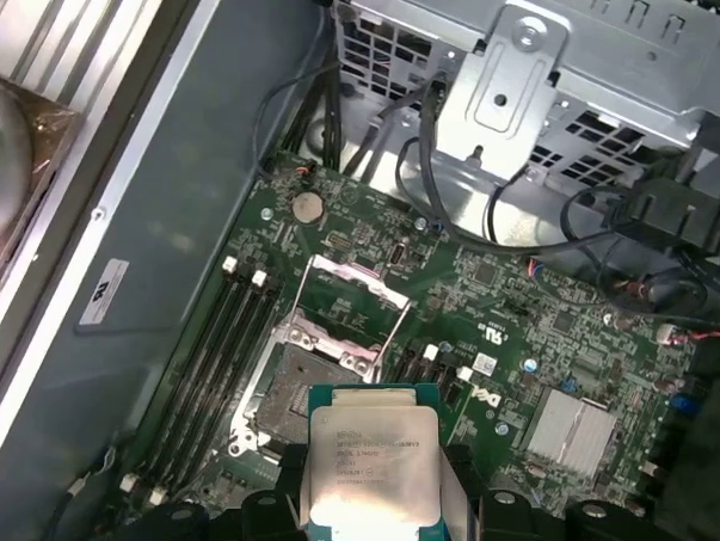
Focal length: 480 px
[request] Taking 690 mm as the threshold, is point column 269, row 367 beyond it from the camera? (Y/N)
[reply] N
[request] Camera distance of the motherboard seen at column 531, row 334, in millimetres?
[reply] 305 mm
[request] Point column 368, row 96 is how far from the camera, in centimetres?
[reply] 33.3 cm
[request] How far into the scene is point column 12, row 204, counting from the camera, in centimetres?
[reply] 31.8 cm
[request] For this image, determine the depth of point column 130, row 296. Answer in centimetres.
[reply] 21.8 cm
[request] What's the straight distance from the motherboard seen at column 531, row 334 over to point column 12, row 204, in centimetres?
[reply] 36.0 cm
